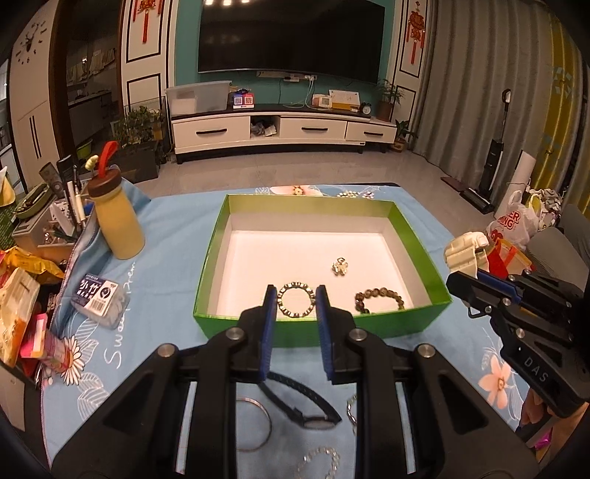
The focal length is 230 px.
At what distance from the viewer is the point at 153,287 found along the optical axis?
0.886 ft

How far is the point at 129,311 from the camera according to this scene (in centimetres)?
23.4

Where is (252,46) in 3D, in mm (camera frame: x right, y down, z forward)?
(-341, -1510, 1347)

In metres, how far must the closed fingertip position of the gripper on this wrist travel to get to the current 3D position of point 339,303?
0.175

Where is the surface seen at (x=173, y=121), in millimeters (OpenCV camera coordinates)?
(-888, -817, 1338)

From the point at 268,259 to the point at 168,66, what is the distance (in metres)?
1.937

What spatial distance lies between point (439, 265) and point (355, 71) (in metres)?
2.098

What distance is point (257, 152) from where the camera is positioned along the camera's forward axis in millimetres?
1802

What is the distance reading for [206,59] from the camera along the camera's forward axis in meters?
1.304

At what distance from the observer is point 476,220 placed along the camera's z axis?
53.98 inches

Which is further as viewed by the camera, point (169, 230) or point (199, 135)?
point (199, 135)

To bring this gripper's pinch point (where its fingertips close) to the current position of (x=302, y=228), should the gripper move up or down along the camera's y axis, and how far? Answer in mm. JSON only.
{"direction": "up", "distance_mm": 44}

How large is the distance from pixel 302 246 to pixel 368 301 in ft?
0.443

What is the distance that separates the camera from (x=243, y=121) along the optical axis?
5.019 feet

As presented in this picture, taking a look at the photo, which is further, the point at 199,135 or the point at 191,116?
the point at 199,135

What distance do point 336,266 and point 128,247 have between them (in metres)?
0.334

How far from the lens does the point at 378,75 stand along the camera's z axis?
174.8cm

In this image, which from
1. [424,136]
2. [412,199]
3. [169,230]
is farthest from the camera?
[424,136]

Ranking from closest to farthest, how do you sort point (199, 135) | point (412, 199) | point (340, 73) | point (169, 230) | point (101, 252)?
1. point (101, 252)
2. point (169, 230)
3. point (412, 199)
4. point (199, 135)
5. point (340, 73)

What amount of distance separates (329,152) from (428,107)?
1431mm

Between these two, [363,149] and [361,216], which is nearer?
[361,216]

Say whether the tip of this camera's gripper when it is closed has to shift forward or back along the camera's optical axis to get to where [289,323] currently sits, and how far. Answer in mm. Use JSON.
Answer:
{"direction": "forward", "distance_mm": 58}

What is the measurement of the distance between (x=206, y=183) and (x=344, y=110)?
4.624ft

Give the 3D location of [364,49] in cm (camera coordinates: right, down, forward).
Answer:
(65.8, -174.6, 153.8)

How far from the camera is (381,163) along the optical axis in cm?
194.4

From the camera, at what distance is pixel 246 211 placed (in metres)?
0.349

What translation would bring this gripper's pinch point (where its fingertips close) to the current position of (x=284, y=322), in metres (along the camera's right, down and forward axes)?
(-0.009, 0.043, 0.056)
